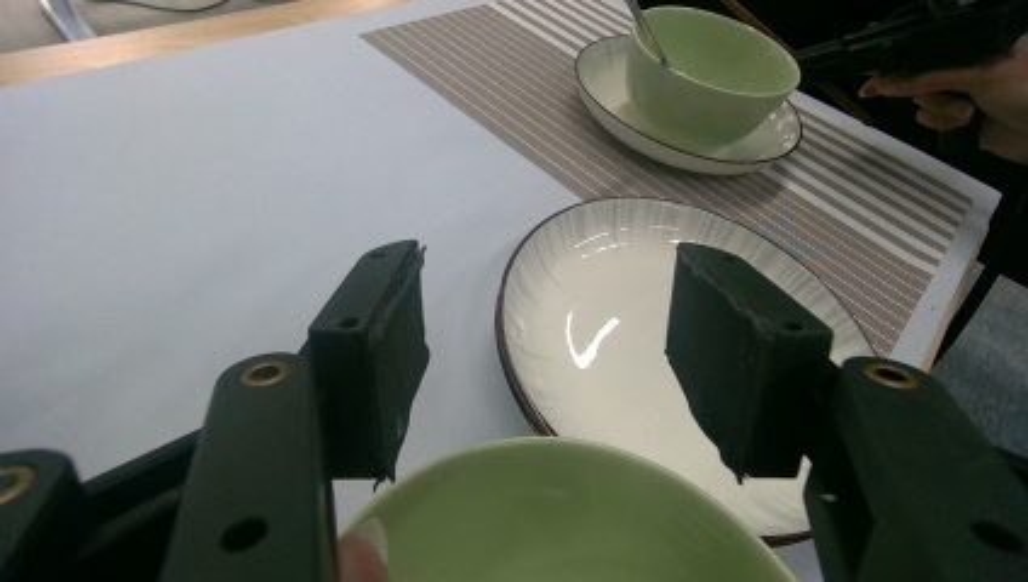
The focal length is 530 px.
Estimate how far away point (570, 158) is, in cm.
37.6
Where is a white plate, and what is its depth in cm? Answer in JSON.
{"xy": [762, 144], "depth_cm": 39.5}
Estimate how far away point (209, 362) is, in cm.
23.1
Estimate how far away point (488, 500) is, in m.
0.142
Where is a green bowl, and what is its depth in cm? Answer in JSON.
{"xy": [537, 508], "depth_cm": 14.8}
